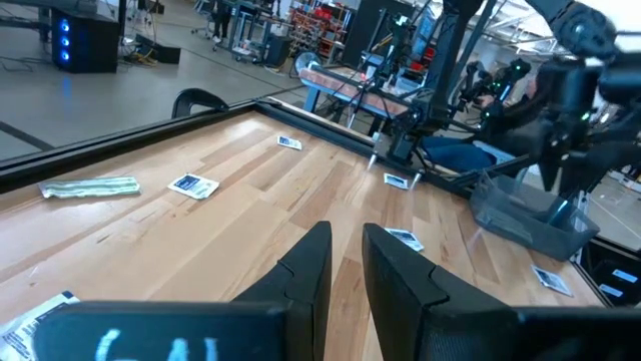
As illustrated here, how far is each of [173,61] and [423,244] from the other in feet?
16.643

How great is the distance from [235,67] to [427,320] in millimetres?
5430

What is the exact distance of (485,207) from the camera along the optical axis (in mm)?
621

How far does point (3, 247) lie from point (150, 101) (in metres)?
3.472

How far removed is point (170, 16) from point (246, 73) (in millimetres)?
1495

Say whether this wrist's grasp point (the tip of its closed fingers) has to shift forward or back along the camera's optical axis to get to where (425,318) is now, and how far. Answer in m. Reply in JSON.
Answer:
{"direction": "back", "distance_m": 0.049}

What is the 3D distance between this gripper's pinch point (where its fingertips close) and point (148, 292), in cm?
23.1

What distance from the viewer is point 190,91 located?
63.6 cm

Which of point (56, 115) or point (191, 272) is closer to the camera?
point (191, 272)

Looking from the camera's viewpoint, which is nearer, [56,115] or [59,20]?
[56,115]

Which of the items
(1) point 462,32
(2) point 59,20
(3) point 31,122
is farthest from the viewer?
(2) point 59,20

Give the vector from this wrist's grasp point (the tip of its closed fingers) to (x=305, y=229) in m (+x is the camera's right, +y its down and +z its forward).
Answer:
(-0.032, 0.040, 0.310)

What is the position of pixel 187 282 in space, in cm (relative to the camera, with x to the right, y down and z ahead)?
(-12.0, 8.8, 28.7)

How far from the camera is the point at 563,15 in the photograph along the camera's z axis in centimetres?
47.3

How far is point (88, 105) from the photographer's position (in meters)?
2.780

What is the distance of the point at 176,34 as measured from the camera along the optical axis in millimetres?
4869

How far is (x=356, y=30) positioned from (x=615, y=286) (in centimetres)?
260.3

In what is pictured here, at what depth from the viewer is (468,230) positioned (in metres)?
0.591

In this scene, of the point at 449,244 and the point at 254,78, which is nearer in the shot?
the point at 449,244

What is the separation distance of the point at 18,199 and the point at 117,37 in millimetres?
3936

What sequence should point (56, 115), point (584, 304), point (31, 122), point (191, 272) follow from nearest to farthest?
point (191, 272), point (584, 304), point (31, 122), point (56, 115)

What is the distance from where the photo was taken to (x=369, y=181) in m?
0.643

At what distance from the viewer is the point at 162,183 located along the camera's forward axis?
40.5 cm

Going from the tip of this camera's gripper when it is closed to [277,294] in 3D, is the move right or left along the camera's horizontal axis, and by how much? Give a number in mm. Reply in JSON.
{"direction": "left", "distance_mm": 18}

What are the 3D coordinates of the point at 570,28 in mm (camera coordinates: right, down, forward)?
(359, -225, 465)

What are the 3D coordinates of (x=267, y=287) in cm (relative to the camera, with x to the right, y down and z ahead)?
(-1.1, 2.0, 6.3)

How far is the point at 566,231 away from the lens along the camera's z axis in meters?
0.630
